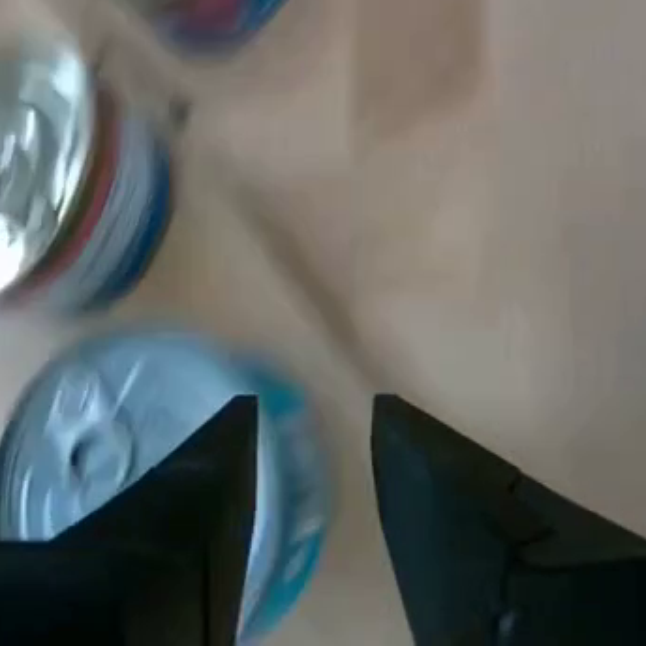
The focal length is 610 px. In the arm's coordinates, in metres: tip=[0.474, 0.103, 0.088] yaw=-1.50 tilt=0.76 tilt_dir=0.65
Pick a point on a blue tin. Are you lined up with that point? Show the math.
Blue tin: pixel (100, 462)
Where the gripper would land, going straight down: (437, 445)
Offset right in the image: about -0.066 m
Offset up in the image: about -0.006 m
Image right, in the arm's axes = (cos(yaw), sin(yaw)) = (cos(-1.50), sin(-1.50)) = (0.071, -0.997)
Image up, in the arm's axes = (-sin(yaw), cos(yaw)) = (0.997, 0.071)
Move = offset right * image right + offset up * image up = -0.066 * (0.071, -0.997) + (-0.006) * (0.997, 0.071) = (-0.011, 0.065) m
Goal = tip + move = (0.474, 0.103) + (-0.011, 0.065) = (0.463, 0.168) m
Length of the move = sqrt((-0.011)^2 + 0.065^2) = 0.066 m
Lined up (within 0.02 m)? 0.066 >= 0.02, so no
